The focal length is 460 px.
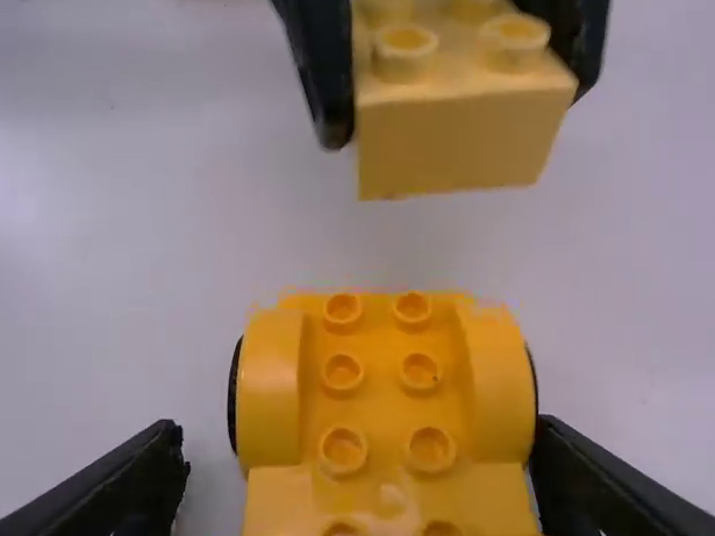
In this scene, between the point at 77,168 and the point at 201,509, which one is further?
the point at 77,168

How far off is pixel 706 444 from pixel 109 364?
152mm

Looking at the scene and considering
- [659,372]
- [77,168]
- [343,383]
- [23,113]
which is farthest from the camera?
[23,113]

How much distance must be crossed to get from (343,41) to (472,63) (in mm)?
20

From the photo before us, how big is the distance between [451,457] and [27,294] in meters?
0.134

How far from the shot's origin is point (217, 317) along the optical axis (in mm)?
132

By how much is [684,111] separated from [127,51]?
29.0cm

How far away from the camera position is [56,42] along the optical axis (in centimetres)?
26.4

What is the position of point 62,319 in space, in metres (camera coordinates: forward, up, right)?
(0.132, -0.015, -0.087)

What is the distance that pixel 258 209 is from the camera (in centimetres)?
16.5

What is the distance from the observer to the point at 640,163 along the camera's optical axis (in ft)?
0.608

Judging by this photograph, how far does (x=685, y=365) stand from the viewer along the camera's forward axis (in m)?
0.122

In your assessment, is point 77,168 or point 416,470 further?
point 77,168

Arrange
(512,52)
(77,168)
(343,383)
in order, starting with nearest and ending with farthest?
(512,52)
(343,383)
(77,168)

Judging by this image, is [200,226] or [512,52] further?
[200,226]

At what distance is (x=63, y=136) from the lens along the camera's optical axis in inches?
7.76

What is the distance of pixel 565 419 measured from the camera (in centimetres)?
11.2

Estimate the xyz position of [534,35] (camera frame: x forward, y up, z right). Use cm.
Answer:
(6.8, 3.5, 2.6)

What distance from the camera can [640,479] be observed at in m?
0.065

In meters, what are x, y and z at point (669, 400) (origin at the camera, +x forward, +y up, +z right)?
(0.115, -0.034, 0.080)

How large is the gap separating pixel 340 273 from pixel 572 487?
8.7 centimetres

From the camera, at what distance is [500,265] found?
0.147 metres

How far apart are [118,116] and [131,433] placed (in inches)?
6.22
